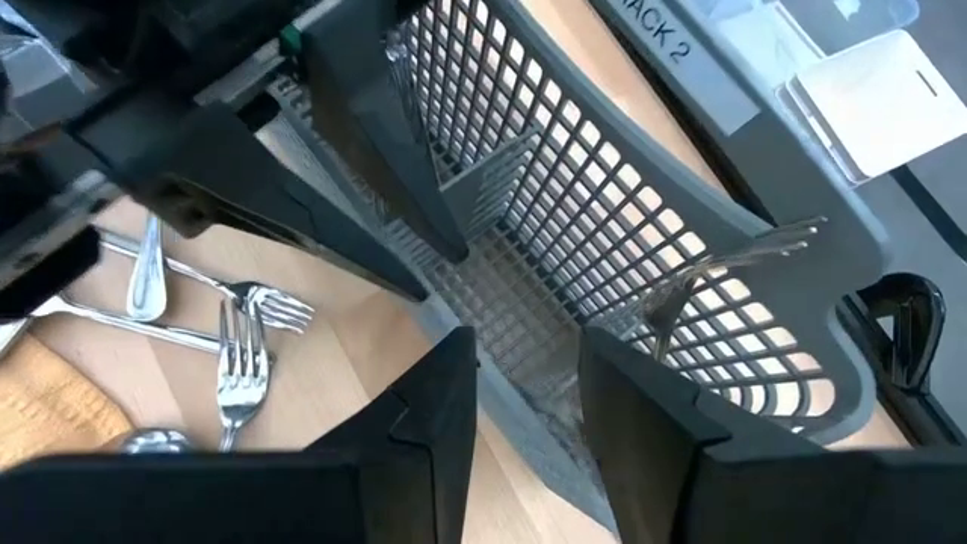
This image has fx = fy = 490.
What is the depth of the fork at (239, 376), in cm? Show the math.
True span ≈ 2.8 cm
Edge pixels: (218, 376), (268, 378)
Span in the image = √((268 - 218)² + (378 - 376)²) = 50 px
Depth = focal length · true span / span in the image = 490 · 2.8 / 50 = 27.4 cm
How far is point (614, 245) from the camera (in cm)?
22.4
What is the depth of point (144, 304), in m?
0.280
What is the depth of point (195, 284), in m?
0.293
